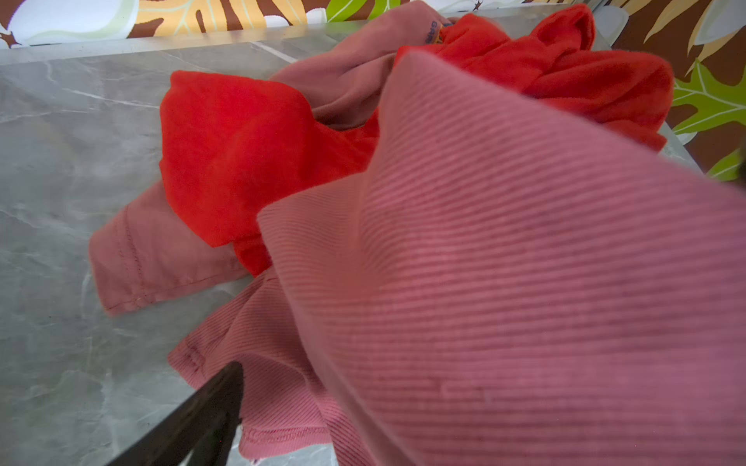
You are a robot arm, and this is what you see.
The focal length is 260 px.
- Which side of the bright red cloth at (250, 149) would you tap to send it away from the middle of the picture, left or right?
- right
- Say someone nudges the bright red cloth at (250, 149) straight away from the middle of the picture. Would it slide right or left?
- left
